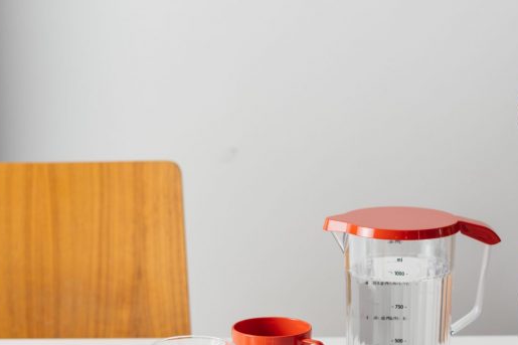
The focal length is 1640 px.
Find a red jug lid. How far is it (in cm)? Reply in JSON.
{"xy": [407, 224], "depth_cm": 169.0}
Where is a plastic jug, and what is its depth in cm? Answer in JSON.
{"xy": [401, 305], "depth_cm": 170.9}
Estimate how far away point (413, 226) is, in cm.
168.1
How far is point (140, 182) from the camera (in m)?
2.27
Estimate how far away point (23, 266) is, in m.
2.27
